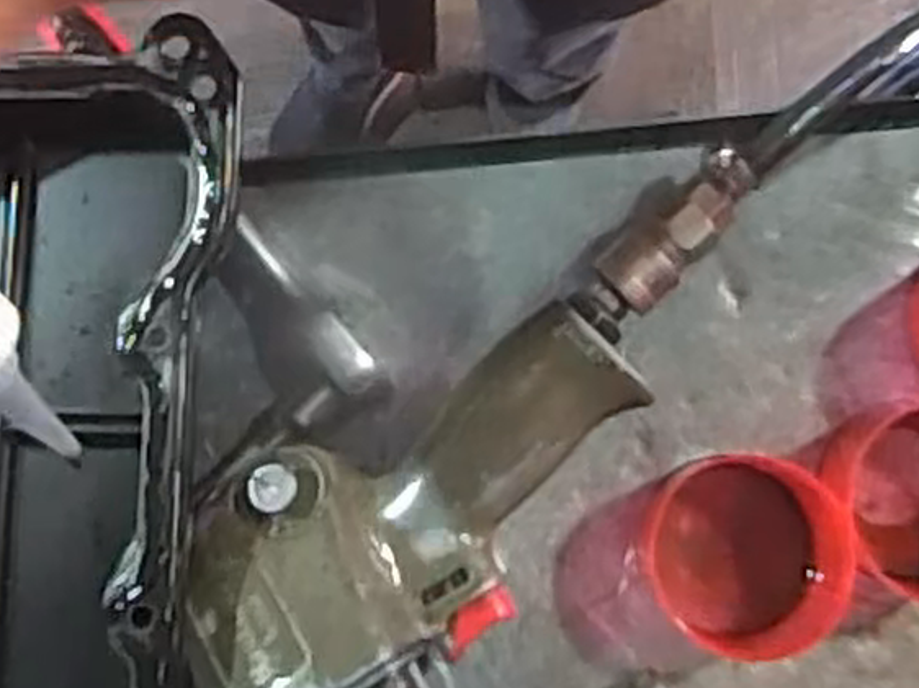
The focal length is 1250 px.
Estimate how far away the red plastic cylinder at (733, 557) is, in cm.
42.8
